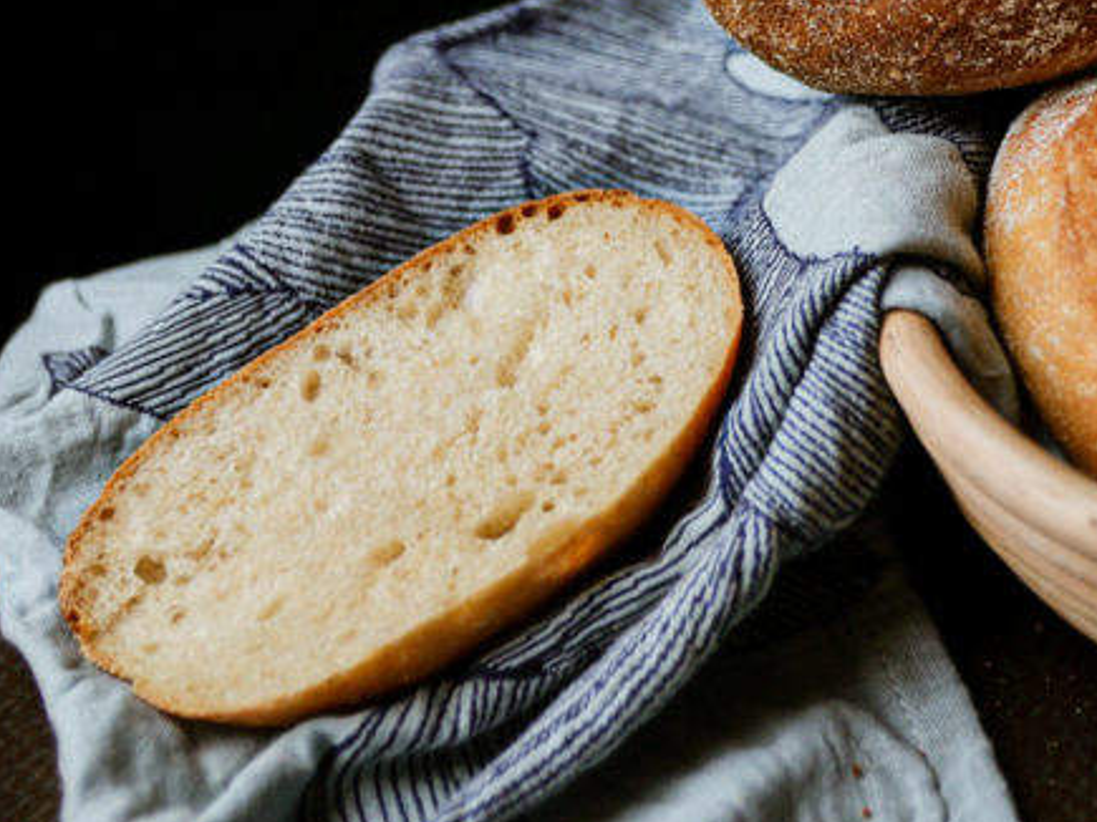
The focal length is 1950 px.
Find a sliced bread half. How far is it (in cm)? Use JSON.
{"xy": [409, 462], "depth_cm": 35.0}
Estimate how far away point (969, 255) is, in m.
0.338
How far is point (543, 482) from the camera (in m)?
0.343
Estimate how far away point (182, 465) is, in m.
0.356
